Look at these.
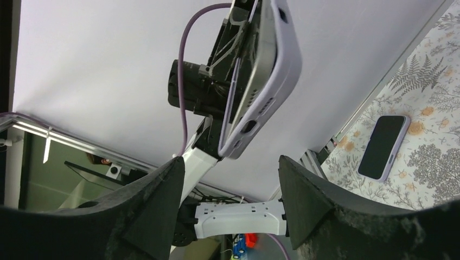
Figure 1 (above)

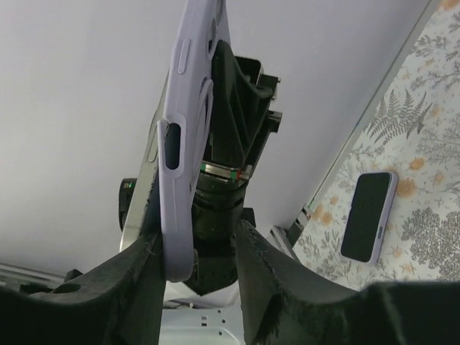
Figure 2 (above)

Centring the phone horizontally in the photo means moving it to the left.
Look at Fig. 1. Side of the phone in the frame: right.
